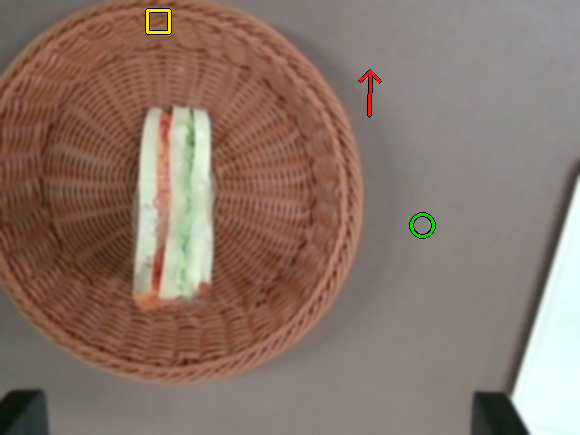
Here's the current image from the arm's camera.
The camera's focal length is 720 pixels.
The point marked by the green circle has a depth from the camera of 58.4 cm.
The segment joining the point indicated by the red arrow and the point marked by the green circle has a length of 13.2 cm.
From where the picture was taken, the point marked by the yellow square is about 51.7 cm away.
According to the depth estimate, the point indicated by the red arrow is 55.7 cm from the camera.
